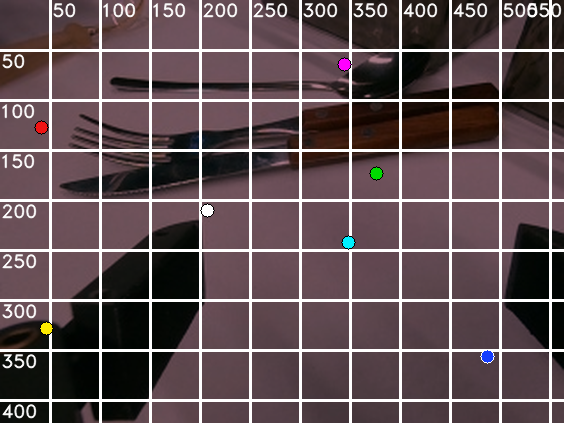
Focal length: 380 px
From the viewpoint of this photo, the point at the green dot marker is 17 cm away.
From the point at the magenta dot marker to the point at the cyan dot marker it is 12 cm.
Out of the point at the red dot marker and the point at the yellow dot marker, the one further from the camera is the point at the red dot marker.
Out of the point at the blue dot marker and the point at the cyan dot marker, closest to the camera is the point at the blue dot marker.
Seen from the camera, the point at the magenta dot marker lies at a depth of 22 cm.
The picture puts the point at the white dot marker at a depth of 17 cm.
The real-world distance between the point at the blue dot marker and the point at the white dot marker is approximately 12 cm.
